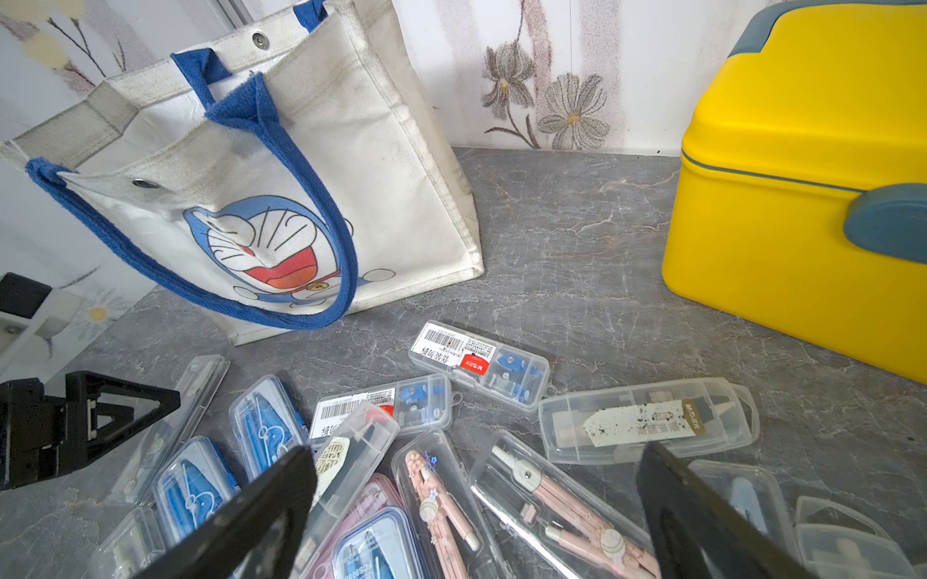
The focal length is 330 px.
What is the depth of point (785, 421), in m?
0.21
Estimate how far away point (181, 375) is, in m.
0.40
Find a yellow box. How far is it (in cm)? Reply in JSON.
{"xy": [806, 131], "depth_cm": 15.5}
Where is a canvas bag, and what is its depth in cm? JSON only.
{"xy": [291, 208], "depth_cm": 23.3}
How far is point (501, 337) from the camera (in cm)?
30.8
